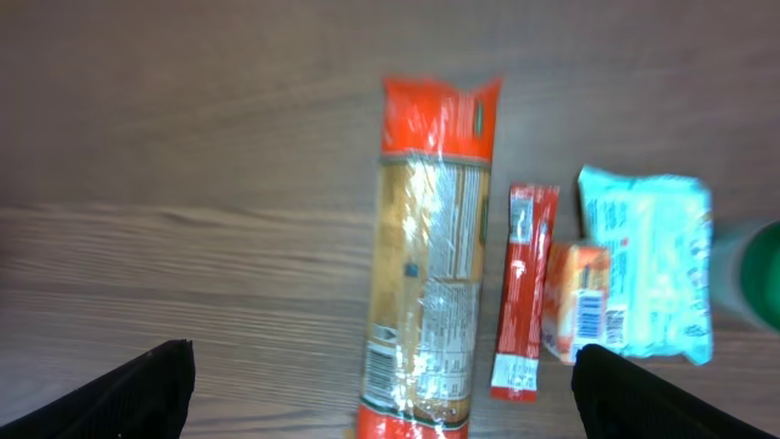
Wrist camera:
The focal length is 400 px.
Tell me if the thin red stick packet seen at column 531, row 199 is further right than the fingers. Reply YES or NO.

YES

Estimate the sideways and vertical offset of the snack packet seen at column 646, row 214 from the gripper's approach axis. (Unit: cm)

17 cm to the right and 3 cm down

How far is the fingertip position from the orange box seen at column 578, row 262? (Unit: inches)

about 7 in

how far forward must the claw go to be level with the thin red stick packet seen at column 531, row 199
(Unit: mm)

about 195 mm

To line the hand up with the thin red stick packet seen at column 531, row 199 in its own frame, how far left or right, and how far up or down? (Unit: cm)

10 cm to the right and 4 cm down

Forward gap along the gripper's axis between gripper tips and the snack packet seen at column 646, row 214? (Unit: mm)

about 163 mm

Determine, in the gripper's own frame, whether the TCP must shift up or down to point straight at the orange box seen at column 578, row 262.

down

